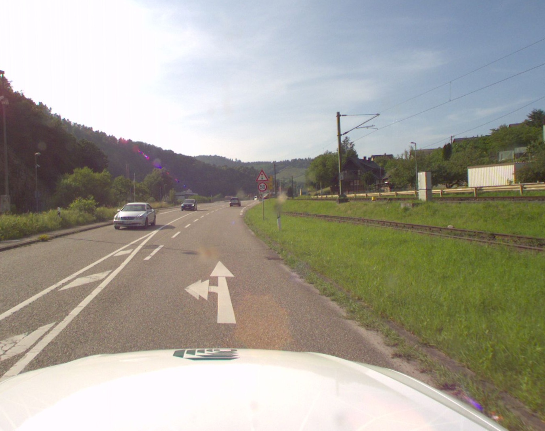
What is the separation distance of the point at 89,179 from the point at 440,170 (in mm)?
47747

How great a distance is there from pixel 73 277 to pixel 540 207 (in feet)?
50.2

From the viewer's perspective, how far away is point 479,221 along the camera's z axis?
16.1 metres

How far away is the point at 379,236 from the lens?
11.3m

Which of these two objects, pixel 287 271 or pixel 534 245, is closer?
pixel 287 271

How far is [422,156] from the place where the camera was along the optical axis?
5869cm

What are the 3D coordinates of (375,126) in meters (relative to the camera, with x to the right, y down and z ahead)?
(8.38, -7.58, 35.50)

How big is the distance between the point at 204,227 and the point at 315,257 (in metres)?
11.8

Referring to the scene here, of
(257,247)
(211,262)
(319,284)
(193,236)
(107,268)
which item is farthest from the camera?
(193,236)

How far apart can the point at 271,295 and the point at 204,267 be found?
2711 millimetres

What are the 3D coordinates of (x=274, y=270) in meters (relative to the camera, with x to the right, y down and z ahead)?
(-0.03, 1.11, 8.25)

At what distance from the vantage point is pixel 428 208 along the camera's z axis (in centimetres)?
2100

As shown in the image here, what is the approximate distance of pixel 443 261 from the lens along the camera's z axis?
797cm

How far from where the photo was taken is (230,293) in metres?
6.18

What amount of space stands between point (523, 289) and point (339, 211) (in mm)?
24200

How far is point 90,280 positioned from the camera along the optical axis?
666 centimetres

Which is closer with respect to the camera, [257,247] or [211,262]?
[211,262]

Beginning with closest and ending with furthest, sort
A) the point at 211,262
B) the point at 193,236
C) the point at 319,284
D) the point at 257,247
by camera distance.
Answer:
the point at 319,284, the point at 211,262, the point at 257,247, the point at 193,236

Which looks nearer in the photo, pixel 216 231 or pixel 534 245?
pixel 534 245

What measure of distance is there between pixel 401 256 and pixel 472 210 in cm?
1064

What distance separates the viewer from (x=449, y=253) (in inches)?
338

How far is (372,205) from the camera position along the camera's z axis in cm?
2684

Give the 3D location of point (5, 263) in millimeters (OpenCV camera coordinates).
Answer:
(-6191, 1118, 8149)
